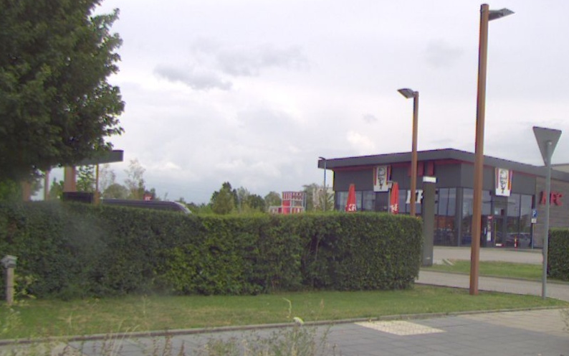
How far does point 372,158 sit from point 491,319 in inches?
1758

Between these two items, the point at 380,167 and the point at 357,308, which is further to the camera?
the point at 380,167

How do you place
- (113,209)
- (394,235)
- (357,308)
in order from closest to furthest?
1. (357,308)
2. (113,209)
3. (394,235)

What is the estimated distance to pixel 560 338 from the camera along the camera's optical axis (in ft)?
28.7

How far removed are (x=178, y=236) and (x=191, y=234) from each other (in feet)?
0.78

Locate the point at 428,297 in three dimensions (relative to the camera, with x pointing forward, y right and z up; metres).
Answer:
(12.47, 2.60, -2.06)

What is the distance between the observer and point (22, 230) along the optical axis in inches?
404

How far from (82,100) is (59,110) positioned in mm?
356

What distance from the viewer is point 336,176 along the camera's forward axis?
198 feet

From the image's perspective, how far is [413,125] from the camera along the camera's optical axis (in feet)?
83.3

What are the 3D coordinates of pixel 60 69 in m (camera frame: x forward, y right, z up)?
(9.22, -2.76, 1.28)

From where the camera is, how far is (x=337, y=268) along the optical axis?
13.6 m

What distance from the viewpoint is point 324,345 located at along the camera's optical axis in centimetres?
748

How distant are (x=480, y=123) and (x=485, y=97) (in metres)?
0.53

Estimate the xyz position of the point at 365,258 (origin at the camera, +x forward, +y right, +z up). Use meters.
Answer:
(13.86, 1.62, -1.54)

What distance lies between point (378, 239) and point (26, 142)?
7114mm

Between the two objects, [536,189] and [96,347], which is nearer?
[96,347]

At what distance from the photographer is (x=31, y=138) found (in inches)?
368

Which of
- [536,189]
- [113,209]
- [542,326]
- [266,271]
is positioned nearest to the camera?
[542,326]

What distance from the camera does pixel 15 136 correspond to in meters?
9.43

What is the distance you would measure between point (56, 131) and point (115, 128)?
1247 millimetres

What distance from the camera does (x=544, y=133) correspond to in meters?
13.6

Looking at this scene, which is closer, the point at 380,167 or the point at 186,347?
the point at 186,347
